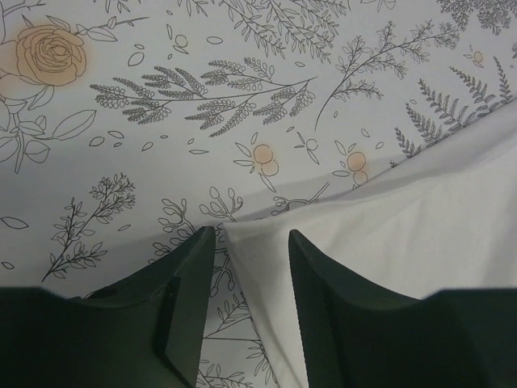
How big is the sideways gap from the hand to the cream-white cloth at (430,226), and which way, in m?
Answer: 0.115 metres to the right
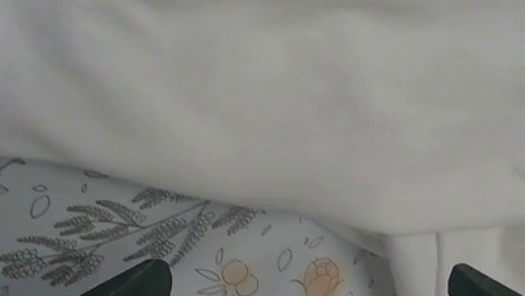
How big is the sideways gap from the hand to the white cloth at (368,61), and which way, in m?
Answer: 0.019 metres to the right
